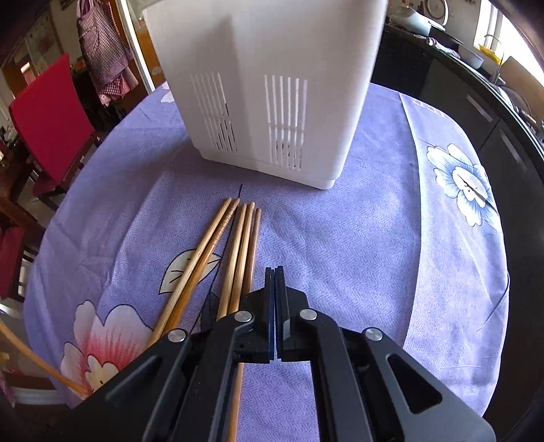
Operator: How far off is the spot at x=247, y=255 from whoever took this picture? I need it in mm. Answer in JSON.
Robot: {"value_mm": 147}
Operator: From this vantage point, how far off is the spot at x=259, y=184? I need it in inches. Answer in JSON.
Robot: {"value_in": 6.9}
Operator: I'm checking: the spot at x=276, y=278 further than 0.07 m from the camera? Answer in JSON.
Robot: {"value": true}
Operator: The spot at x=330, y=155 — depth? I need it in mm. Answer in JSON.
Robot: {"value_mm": 131}
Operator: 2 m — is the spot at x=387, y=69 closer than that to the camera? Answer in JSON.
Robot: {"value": true}
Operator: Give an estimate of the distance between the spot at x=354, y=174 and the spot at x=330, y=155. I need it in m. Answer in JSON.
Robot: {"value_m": 0.060}
